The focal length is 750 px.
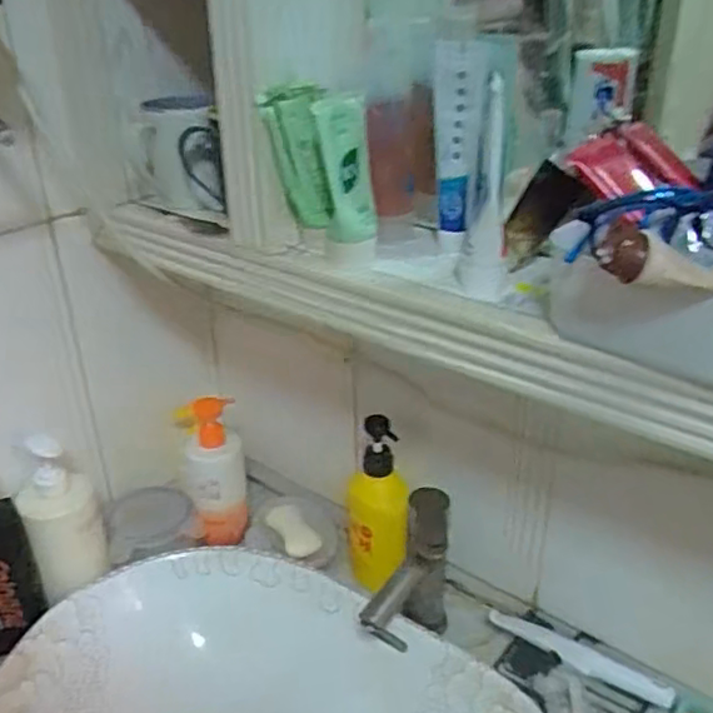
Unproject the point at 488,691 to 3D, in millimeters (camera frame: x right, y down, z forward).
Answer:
(129, 328, 732)

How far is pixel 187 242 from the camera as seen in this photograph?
0.711 meters

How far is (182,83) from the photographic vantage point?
746 millimetres

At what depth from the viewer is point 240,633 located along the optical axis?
819 mm

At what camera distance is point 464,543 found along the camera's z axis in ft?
2.773

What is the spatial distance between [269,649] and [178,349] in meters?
0.359

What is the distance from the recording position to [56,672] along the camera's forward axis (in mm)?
771

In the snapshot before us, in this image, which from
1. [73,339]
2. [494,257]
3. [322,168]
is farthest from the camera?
[73,339]

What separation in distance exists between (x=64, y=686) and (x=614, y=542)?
575mm

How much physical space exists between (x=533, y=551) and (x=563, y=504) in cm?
7.8

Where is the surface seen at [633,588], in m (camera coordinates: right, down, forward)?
(0.274, 0.229, 0.739)

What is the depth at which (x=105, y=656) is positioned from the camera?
79.1cm

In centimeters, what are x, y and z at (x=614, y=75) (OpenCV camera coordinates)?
(22.2, -24.1, 64.3)

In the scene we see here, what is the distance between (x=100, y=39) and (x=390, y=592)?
2.021ft

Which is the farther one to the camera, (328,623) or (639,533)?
(328,623)

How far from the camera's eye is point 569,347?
490 millimetres

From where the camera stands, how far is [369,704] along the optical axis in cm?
76.0

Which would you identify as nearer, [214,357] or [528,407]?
[528,407]

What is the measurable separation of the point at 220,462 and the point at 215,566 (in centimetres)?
14.3

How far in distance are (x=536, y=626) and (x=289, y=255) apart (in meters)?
0.473

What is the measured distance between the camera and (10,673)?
76.1 cm

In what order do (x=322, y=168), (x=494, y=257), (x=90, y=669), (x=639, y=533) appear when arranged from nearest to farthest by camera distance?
1. (x=494, y=257)
2. (x=322, y=168)
3. (x=639, y=533)
4. (x=90, y=669)

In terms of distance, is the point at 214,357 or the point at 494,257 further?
the point at 214,357
